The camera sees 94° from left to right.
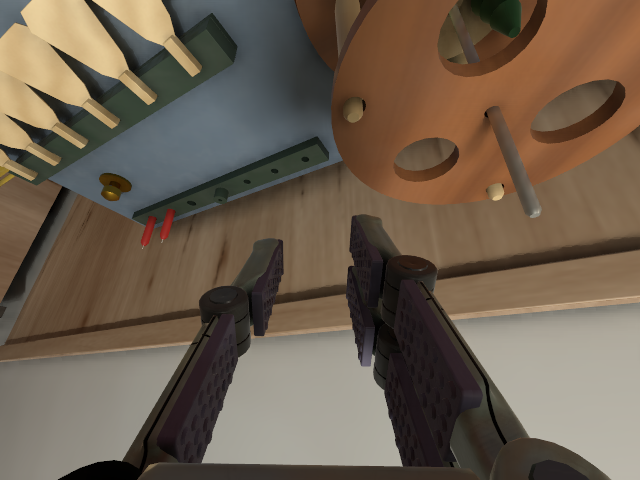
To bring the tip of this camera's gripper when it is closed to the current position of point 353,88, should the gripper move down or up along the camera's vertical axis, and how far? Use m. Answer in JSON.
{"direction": "up", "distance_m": 0.089}

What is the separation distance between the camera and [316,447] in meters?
0.33

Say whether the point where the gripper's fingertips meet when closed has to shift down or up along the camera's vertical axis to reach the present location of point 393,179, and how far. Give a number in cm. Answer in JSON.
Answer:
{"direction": "up", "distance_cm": 5.7}

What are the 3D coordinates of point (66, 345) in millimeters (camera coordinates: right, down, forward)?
(-536, 223, 633)

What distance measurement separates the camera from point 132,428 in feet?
1.54

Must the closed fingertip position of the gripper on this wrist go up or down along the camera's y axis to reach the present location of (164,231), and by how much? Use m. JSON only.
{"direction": "up", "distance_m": 0.030}

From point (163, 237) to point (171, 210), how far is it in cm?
5.6

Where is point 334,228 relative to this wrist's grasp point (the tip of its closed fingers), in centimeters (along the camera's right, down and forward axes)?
(2.3, -3.2, 30.2)

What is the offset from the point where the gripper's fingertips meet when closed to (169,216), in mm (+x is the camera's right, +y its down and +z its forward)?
(-275, -59, 422)

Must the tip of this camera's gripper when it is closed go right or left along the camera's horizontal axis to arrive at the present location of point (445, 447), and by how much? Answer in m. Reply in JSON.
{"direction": "right", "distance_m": 0.025}

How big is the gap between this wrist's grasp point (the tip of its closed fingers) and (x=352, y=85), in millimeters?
93

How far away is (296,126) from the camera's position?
405mm

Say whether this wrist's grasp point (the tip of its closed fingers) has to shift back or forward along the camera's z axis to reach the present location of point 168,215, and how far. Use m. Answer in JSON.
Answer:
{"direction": "forward", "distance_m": 0.422}

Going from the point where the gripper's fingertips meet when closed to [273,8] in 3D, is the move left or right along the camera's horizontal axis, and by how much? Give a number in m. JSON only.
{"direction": "left", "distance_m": 0.042}

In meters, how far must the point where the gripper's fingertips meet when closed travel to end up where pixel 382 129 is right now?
0.09

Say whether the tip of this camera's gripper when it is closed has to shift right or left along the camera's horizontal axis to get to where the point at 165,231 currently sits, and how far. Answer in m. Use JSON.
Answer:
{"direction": "left", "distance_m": 0.275}

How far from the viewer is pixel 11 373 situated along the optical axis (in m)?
0.74

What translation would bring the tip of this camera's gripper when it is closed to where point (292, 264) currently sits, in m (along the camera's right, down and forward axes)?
(-0.039, 0.021, 0.311)
